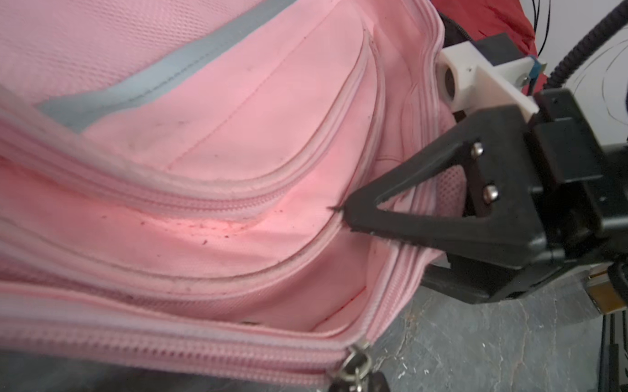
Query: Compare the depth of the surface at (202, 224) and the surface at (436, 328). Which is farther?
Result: the surface at (436, 328)
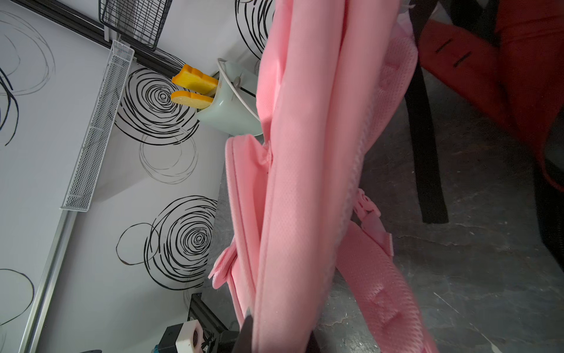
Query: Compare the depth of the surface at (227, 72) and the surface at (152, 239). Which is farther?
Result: the surface at (152, 239)
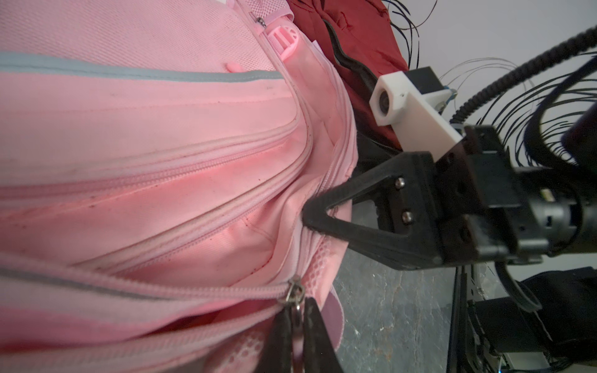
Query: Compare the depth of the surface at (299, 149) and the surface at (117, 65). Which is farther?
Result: the surface at (299, 149)
